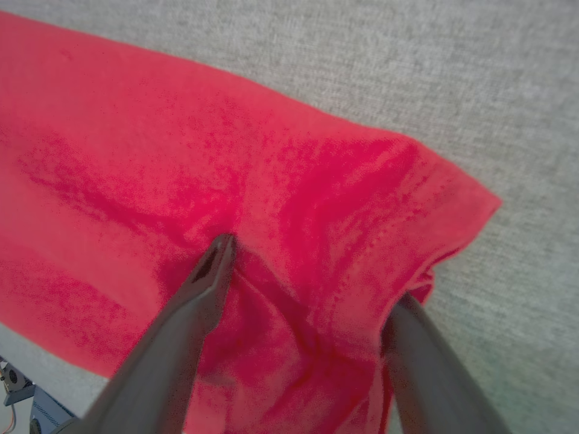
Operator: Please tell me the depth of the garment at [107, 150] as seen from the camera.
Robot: Around 11.2 centimetres.
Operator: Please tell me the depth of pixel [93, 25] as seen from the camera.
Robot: Around 10.7 centimetres.
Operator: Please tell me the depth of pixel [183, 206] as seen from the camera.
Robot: Around 10.7 centimetres.
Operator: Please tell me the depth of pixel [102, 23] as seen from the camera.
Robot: Around 10.6 centimetres.
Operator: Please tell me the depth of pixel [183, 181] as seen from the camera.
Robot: Around 10.5 centimetres.
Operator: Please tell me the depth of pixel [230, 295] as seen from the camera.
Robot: Around 10.6 centimetres.
